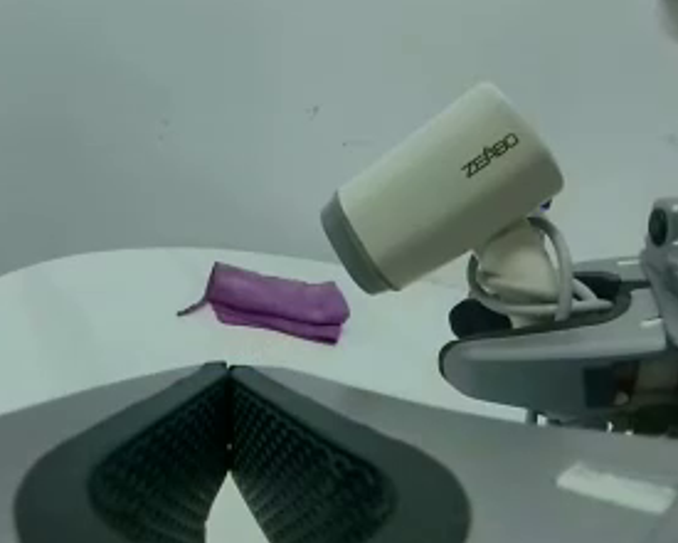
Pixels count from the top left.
What distance is the spot at 343,134 from the camera at (millimetres)? No need to be exact. Answer: About 551 mm.
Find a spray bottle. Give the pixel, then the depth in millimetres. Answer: Can't see any spray bottle.
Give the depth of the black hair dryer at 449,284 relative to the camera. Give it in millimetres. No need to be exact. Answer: Not in this picture.
Where in the image can you see the dryer? Answer: 445,193
